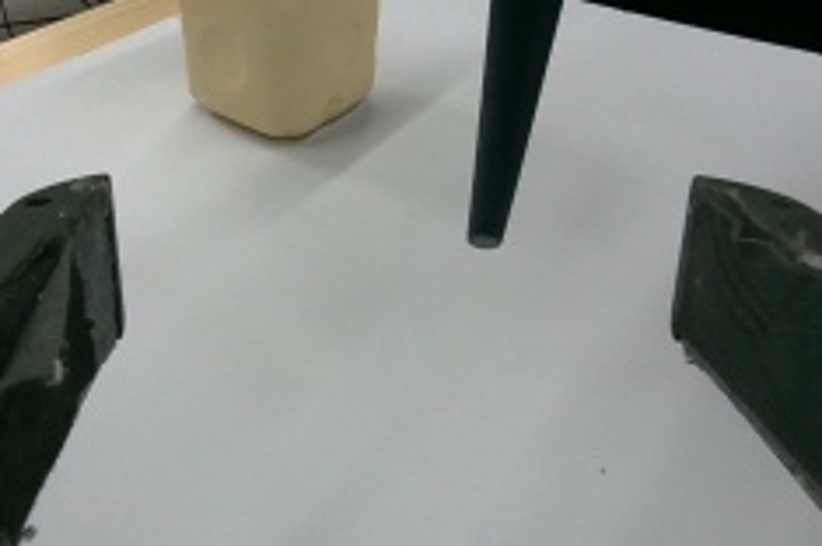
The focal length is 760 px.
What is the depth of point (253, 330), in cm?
28.1
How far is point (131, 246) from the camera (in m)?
0.319
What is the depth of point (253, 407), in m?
0.252
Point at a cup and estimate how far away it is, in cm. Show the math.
Position in the image: (278, 1)
Endpoints: (180, 7), (376, 7)
Size in the image = 376 - 180 = 196 px
Physical size ~ 9.7 cm
Distance from the camera = focal length * physical size / size in the image = 760 * 9.7 / 196 = 37.6 cm
